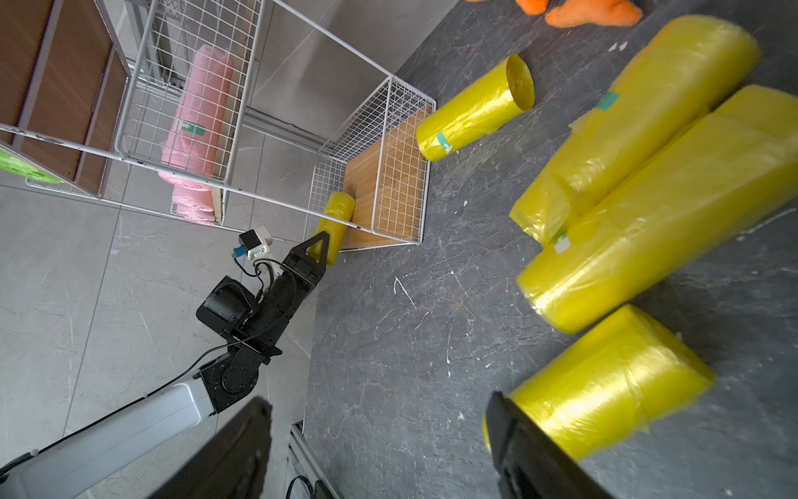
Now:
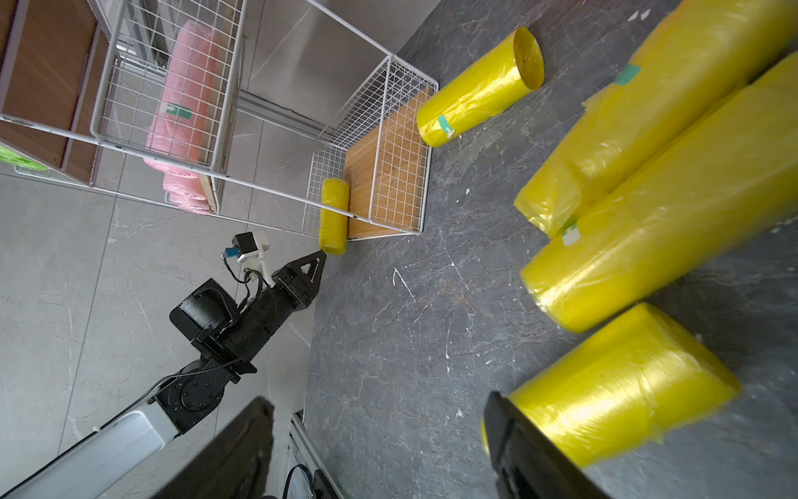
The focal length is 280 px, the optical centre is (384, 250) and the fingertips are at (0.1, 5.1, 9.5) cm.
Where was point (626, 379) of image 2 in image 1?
[614, 374]
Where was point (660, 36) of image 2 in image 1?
[635, 68]
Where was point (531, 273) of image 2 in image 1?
[527, 278]
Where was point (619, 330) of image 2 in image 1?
[607, 330]
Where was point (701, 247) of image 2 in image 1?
[676, 254]
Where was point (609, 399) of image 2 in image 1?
[600, 393]
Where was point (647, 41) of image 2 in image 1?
[625, 71]
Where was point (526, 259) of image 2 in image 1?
[521, 266]
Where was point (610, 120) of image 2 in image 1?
[594, 140]
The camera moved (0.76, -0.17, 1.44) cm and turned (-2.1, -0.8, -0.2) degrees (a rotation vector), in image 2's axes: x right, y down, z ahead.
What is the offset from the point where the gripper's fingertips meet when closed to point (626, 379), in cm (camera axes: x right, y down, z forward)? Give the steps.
Match in image 1: (614, 374)
Lens distortion: small
With the camera's turn undone = (614, 374) rotated by (2.1, 0.8, 0.2) degrees = (617, 364)
Parallax in y = 364 - 379 = -15 px
Pixels from centre = 364 - 250 = 114 px
Depth = (focal length * move down - pixels from centre * move ahead) / parallax = (280 * (-0.17) - 114 * 1.44) / (-15) = (-47.6 - 164.16) / (-15) = -211.76 / (-15) = 14.1 cm
Right of the camera ~ 12.2 cm
Down from the camera ~ 6.1 cm
Offset = (right, down, depth) - fingertips = (12.2, 6.1, 14.1) - (0.1, 5.1, 9.5) = (12.1, 1.0, 4.6) cm
Between the fingers? no
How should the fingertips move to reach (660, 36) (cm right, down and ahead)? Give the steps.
Match in image 1: (635, 68)
Lens distortion: small
With the camera's turn undone = (635, 68) rotated by (2.1, 0.8, 0.2) degrees = (649, 51)
Parallax in y = 51 - 36 = 15 px
Pixels from centre = 51 - 250 = -199 px
Depth = (focal length * move down - pixels from centre * move ahead) / parallax = (280 * (-0.17) - (-199) * 1.44) / 15 = (-47.6 - (-286.56)) / 15 = 238.96 / 15 = 15.9 cm
Right of the camera ~ 15.7 cm
Down from the camera ~ -11.3 cm
Offset = (right, down, depth) - fingertips = (15.7, -11.3, 15.9) - (0.1, 5.1, 9.5) = (15.6, -16.4, 6.4) cm
Between the fingers? no
